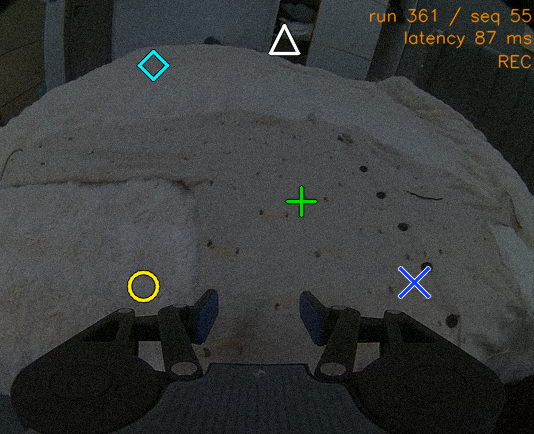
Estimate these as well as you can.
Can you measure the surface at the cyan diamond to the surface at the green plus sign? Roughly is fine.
About 919 mm
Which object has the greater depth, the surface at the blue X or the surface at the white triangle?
The surface at the white triangle
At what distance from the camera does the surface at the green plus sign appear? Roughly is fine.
About 311 mm
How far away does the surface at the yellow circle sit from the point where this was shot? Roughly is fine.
About 196 mm
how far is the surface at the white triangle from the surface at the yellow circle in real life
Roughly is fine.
About 2259 mm
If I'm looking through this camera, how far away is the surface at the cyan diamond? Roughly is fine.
About 763 mm
